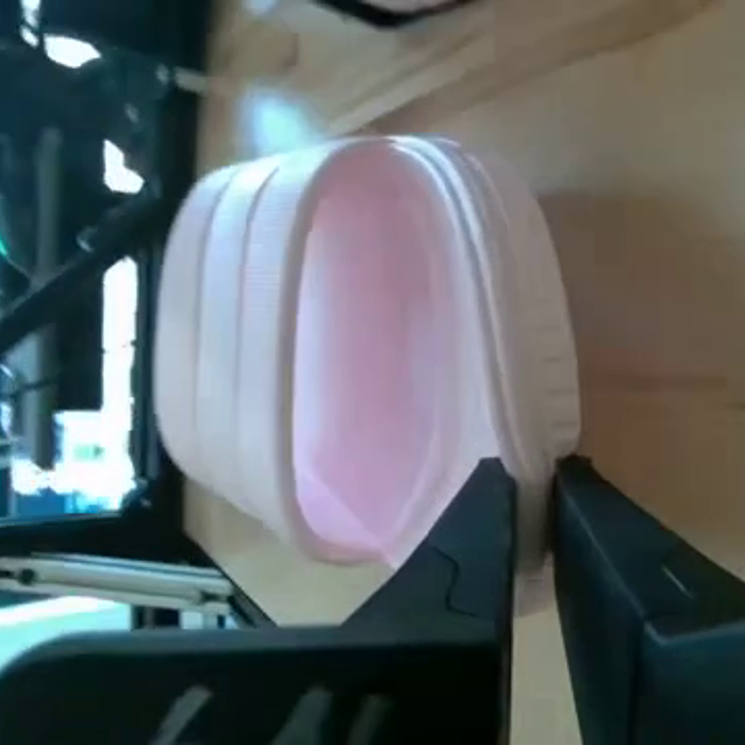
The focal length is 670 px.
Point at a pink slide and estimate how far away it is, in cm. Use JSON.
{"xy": [367, 354], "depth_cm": 13.8}
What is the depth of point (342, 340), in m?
0.142
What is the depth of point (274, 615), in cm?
33.5
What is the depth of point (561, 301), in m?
0.122
